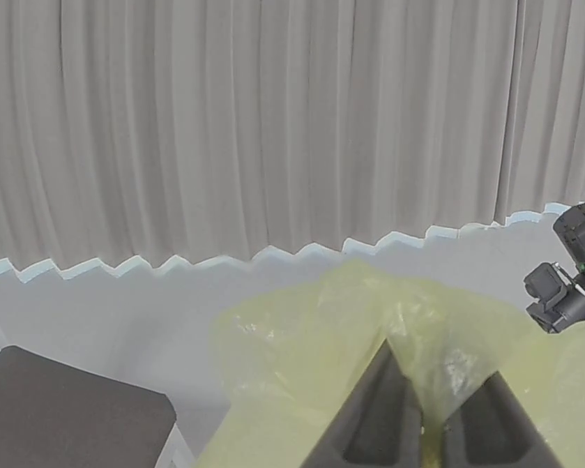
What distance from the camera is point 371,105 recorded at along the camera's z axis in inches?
52.56

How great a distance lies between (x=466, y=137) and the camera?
4.725ft

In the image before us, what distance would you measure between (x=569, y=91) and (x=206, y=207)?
182.1cm

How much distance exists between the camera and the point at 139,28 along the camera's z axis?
3.803 feet

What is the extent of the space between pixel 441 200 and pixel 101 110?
58.63 inches

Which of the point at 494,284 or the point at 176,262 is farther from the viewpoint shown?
the point at 176,262

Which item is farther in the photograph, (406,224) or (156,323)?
(406,224)

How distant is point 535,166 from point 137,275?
194.8 centimetres

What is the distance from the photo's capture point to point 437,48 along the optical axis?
4.025 ft

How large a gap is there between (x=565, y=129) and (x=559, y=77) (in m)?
0.302

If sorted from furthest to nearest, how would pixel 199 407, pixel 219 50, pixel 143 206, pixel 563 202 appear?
1. pixel 563 202
2. pixel 143 206
3. pixel 219 50
4. pixel 199 407

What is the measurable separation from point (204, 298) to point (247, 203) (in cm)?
40.2

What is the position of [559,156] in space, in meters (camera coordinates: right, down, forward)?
(1.397, -0.356, 1.524)

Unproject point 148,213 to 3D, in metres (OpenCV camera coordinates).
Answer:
(-0.569, -0.062, 1.464)

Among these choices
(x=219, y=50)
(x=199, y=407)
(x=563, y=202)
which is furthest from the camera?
(x=563, y=202)

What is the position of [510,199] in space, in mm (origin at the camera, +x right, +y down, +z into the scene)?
(1103, -135, 1622)

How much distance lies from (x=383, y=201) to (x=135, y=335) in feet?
3.578

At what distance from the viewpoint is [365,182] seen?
1.502 m

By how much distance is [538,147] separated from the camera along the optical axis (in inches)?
58.49

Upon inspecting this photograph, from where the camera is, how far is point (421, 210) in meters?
1.596

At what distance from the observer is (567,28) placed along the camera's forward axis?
1.186m

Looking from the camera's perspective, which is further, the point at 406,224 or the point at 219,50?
the point at 406,224

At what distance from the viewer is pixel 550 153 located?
4.962ft
